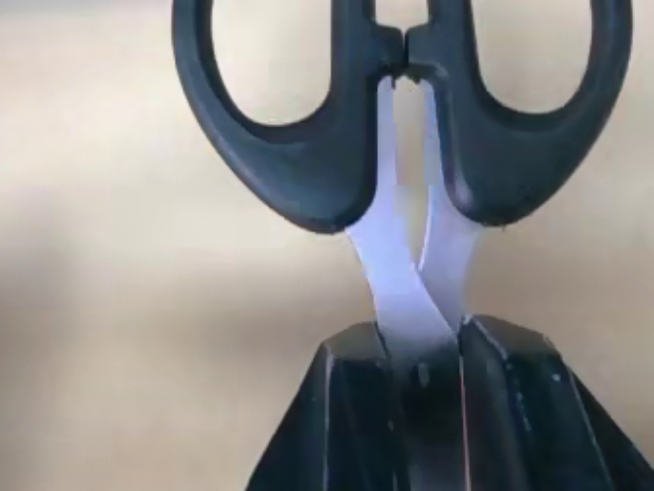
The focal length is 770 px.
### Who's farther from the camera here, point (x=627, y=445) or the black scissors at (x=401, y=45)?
It's the black scissors at (x=401, y=45).

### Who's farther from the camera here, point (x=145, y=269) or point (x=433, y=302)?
It's point (x=145, y=269).

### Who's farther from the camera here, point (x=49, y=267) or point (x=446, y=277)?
It's point (x=49, y=267).

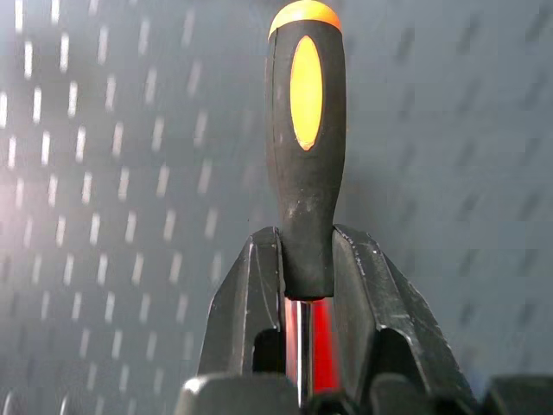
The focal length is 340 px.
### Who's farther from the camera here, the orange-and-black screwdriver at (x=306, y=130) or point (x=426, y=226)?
It's point (x=426, y=226).

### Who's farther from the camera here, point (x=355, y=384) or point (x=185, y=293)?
It's point (x=185, y=293).

